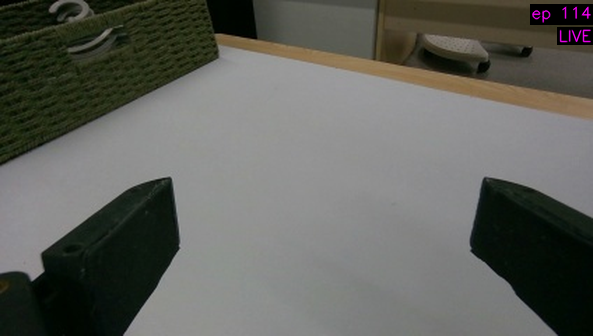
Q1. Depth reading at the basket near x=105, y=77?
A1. 419 mm

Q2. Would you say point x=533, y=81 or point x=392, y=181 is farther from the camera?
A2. point x=533, y=81

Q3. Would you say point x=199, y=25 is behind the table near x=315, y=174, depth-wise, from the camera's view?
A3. yes

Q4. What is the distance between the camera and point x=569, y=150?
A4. 299 mm

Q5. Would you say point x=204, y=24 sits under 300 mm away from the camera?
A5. no

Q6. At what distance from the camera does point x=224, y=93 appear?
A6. 457 mm

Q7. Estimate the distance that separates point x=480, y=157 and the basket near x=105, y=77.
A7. 478 mm

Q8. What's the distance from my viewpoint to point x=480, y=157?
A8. 303 mm

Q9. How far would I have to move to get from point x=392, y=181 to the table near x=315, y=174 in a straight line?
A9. 75 mm

